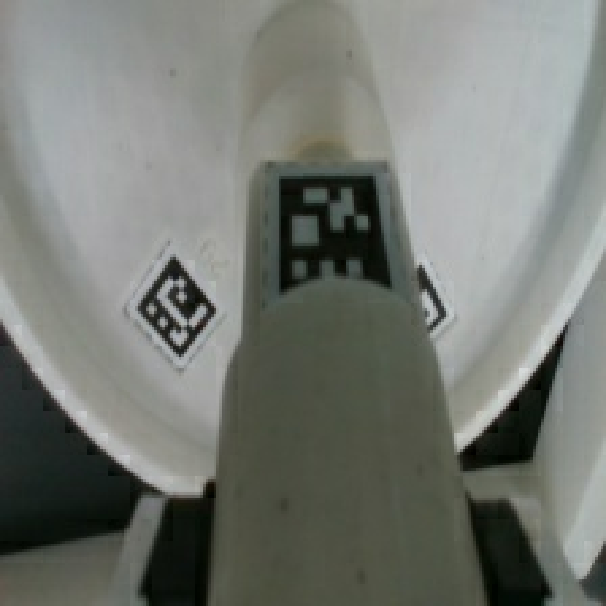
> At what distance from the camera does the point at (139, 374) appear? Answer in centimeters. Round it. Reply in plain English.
The distance from the camera to the point at (139, 374) comes out to 17 centimetres.
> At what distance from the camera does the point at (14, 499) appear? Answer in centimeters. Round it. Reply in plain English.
The distance from the camera to the point at (14, 499) comes out to 19 centimetres.
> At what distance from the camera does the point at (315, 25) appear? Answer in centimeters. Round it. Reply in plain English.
The distance from the camera to the point at (315, 25) comes out to 12 centimetres.
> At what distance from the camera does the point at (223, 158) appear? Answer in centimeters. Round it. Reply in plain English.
The distance from the camera to the point at (223, 158) comes out to 14 centimetres.
